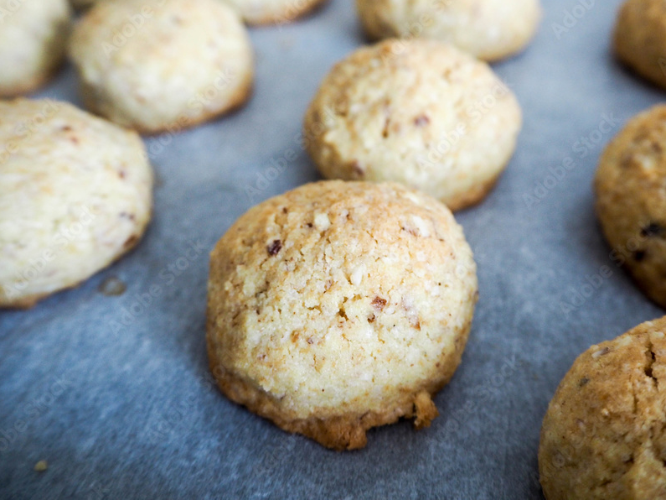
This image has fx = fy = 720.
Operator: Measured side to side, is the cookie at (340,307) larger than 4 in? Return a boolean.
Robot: False
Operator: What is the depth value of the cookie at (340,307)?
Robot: The range from the camera to the cookie at (340,307) is 4.3 in.
